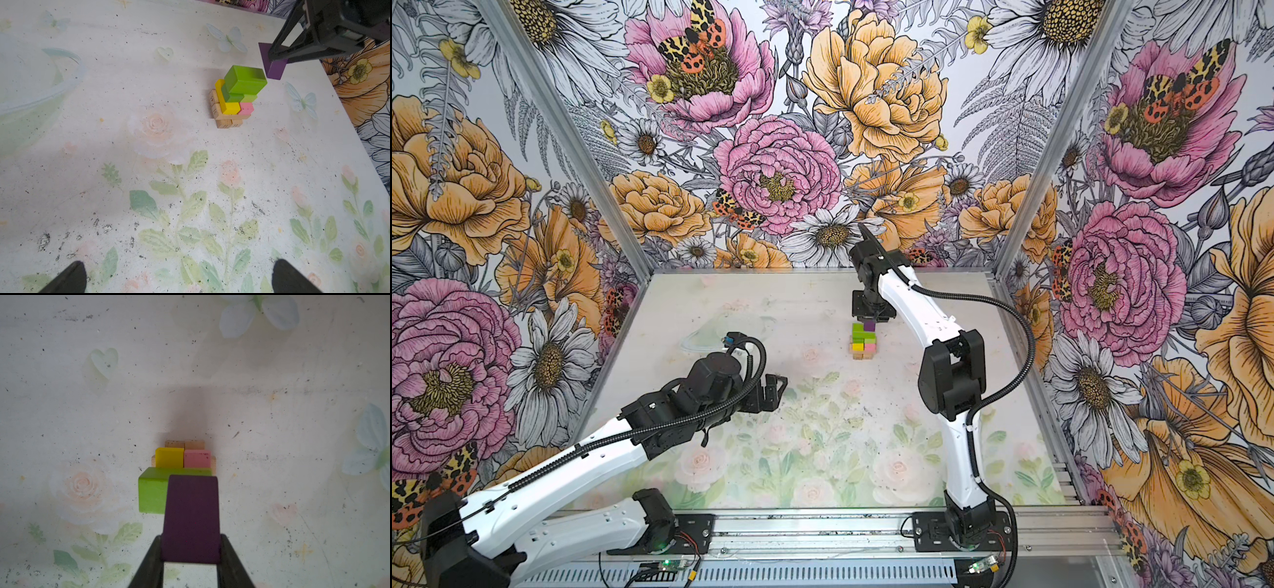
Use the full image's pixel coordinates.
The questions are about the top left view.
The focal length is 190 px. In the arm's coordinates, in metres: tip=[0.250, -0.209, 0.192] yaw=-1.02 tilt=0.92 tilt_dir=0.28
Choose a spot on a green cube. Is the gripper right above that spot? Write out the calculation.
Green cube: at (231, 96)
Where the gripper would land: (133, 261)
Offset right in the picture ≈ 0.137 m
Offset up in the picture ≈ 0.234 m
Picture right, in the arm's axes = (cos(yaw), sin(yaw)) = (cos(-1.02), sin(-1.02)) = (0.523, -0.852)
Picture up, in the arm's axes = (-sin(yaw), cos(yaw)) = (0.852, 0.523)
Move = offset right · picture right + offset up · picture up = 0.137 · (0.523, -0.852) + 0.234 · (0.852, 0.523) = (0.271, 0.006) m
Goal = tip + move = (0.250, -0.209) + (0.271, 0.006) = (0.521, -0.203) m
Distance to move = √(0.271² + 0.006²) = 0.271 m
Lined up (within 0.02 m)? 0.271 ≥ 0.02, so no
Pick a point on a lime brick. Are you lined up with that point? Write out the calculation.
Lime brick: at (245, 78)
Where the gripper would land: (133, 261)
Offset right in the picture ≈ 0.142 m
Offset up in the picture ≈ 0.243 m
Picture right, in the arm's axes = (cos(yaw), sin(yaw)) = (cos(-1.02), sin(-1.02)) = (0.523, -0.852)
Picture up, in the arm's axes = (-sin(yaw), cos(yaw)) = (0.852, 0.523)
Move = offset right · picture right + offset up · picture up = 0.142 · (0.523, -0.852) + 0.243 · (0.852, 0.523) = (0.281, 0.006) m
Goal = tip + move = (0.250, -0.209) + (0.281, 0.006) = (0.531, -0.203) m
Distance to move = √(0.281² + 0.006²) = 0.281 m
Lined up (within 0.02 m)? 0.281 ≥ 0.02, so no
